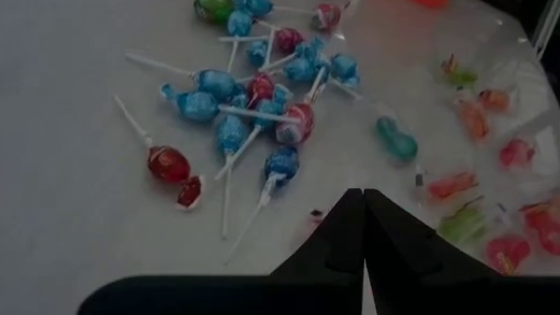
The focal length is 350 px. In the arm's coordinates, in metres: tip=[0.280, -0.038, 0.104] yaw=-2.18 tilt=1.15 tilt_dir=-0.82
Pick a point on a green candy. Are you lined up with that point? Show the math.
Green candy: pixel (213, 3)
Spot straight below the gripper: (271, 309)
Error right in the picture ≈ -0.085 m
Error up in the picture ≈ 0.222 m
Picture right, in the arm's axes = (cos(yaw), sin(yaw)) = (cos(-2.18), sin(-2.18)) = (-0.572, -0.820)
Picture up, in the arm's axes = (-sin(yaw), cos(yaw)) = (0.820, -0.572)
Move = error right · picture right + error up · picture up = -0.085 · (-0.572, -0.820) + 0.222 · (0.820, -0.572) = (0.231, -0.057) m
Goal = tip + move = (0.280, -0.038) + (0.231, -0.057) = (0.511, -0.095) m
Length of the move = √(0.231² + (-0.057)²) = 0.238 m
Lined up (within 0.02 m)? 0.238 ≥ 0.02, so no
